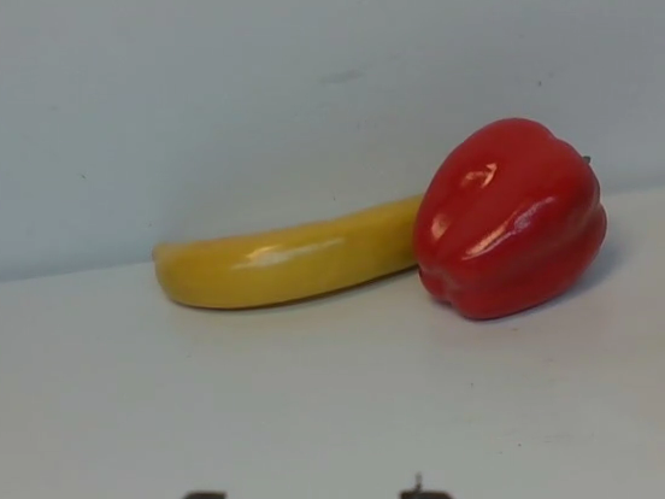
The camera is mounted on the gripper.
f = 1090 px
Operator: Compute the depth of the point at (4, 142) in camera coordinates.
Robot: Approximately 55.4cm.
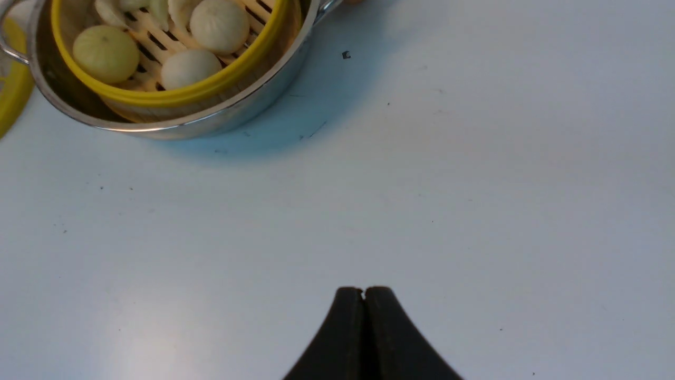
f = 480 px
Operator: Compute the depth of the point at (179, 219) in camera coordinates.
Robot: Approximately 41.4cm.
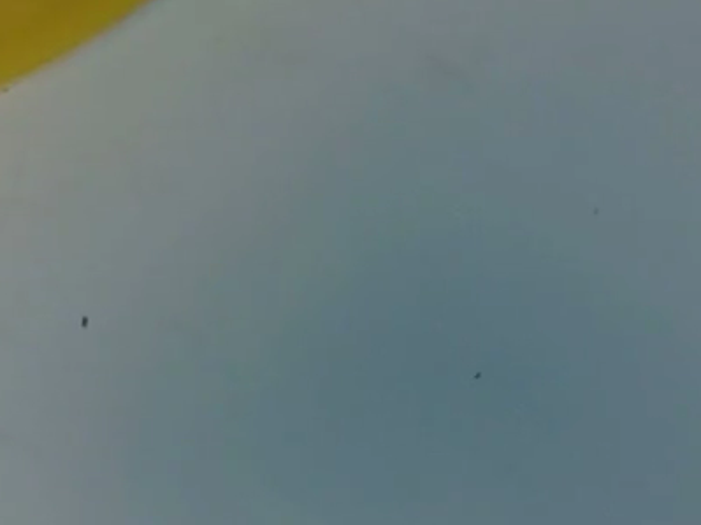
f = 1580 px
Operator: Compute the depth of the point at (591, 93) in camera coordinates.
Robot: Approximately 26.9cm.
